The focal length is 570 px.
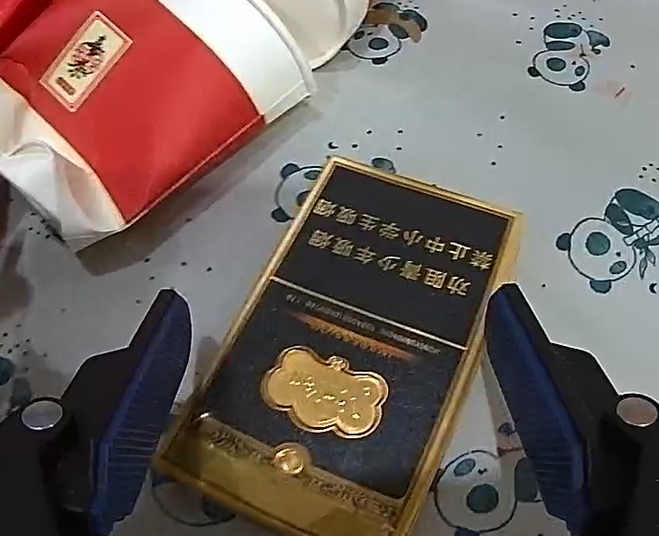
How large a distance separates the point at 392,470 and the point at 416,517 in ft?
0.049

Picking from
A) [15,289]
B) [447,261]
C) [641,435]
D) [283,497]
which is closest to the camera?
[641,435]

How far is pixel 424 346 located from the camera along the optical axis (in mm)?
125

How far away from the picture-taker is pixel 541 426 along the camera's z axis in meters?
0.087

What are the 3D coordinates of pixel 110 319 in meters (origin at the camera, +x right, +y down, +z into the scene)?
(-0.059, 0.016, 0.148)

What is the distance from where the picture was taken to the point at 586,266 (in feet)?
0.457

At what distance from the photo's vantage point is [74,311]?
0.494ft

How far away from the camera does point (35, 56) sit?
0.459 ft

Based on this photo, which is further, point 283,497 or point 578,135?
point 578,135

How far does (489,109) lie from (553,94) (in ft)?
0.075

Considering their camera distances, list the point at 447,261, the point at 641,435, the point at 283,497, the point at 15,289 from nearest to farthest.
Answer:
the point at 641,435 < the point at 283,497 < the point at 447,261 < the point at 15,289

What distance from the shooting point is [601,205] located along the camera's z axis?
0.480 ft

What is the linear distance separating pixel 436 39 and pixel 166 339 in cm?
14.0

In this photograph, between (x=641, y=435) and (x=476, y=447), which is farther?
(x=476, y=447)

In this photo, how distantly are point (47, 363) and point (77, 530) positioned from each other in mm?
87

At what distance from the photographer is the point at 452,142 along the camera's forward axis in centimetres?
16.3

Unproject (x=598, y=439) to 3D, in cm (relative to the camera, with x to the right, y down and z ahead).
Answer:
(3.9, 2.7, 7.6)

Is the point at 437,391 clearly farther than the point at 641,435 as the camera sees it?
Yes

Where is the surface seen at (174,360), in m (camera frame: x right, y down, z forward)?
(-0.031, 0.019, 0.111)

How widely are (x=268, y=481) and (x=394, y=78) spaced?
12.9 centimetres

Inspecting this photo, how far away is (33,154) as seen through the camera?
0.137 metres

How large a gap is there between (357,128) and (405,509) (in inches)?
4.34

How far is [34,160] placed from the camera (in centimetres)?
13.7
